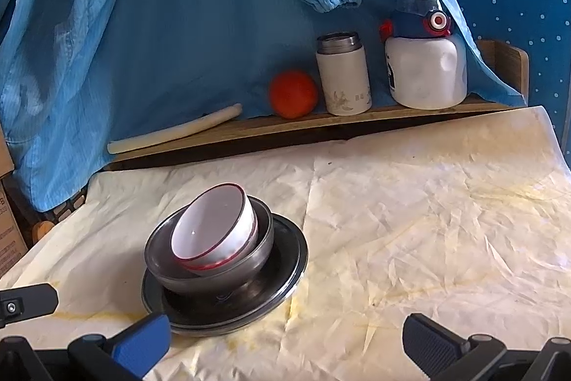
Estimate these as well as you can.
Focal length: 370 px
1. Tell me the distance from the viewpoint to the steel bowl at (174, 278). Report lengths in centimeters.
Depth: 29.8 cm.
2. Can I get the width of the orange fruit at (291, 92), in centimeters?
That'd be about 6.9 cm.
